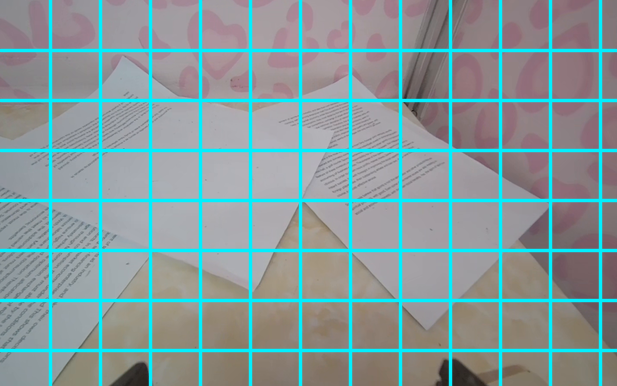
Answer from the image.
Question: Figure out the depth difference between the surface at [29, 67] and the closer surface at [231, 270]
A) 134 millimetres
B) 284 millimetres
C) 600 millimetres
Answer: A

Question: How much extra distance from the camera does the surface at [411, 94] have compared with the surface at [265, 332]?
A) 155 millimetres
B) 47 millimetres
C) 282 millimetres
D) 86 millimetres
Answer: C

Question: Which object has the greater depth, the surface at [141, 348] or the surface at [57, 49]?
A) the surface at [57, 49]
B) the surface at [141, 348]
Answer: A

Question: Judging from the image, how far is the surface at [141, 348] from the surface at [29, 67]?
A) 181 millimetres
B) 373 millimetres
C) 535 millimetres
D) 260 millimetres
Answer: B

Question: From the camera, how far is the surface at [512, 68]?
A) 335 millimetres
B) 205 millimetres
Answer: A

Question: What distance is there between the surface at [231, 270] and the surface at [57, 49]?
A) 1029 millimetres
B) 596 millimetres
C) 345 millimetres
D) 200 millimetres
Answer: C

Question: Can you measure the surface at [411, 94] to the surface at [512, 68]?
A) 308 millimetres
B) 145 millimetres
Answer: B

